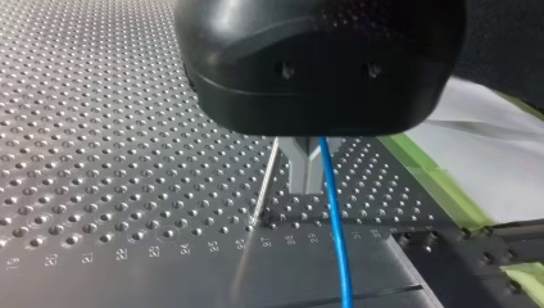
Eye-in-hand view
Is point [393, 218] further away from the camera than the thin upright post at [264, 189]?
yes
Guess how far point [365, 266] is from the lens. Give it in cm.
Estimated at 29.6 cm.
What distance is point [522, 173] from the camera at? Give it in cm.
Roughly 50.3 cm from the viewpoint.
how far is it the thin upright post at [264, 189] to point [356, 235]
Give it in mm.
Looks like 90 mm.
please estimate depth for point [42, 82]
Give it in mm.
Roughly 401 mm.
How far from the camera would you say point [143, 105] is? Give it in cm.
Maybe 41.0 cm.
